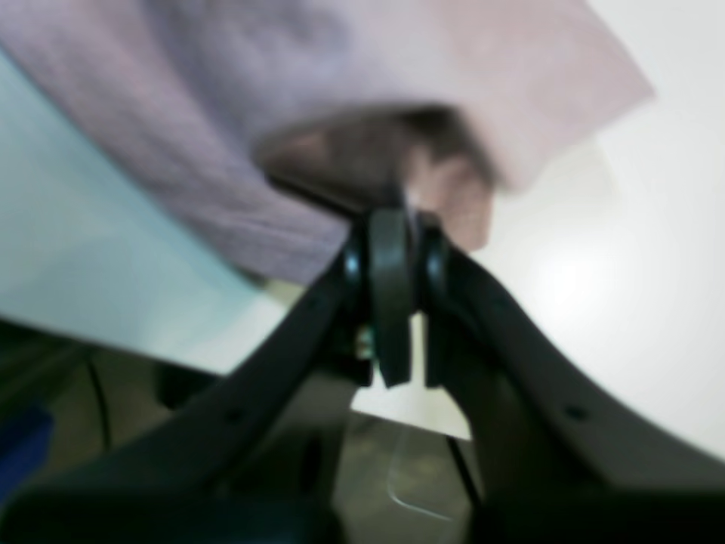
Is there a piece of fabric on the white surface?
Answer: Yes, a crumpled piece of fabric is lying on the white surface.
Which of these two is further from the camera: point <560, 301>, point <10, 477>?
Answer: Point <10, 477>.
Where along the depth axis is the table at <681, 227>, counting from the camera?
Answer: About 15.5 centimetres.
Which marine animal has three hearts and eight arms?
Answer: An octopus has three hearts and eight arms.
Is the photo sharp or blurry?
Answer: Blurry
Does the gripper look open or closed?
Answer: Closed, or nearly so
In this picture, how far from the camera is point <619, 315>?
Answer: About 16.4 centimetres.
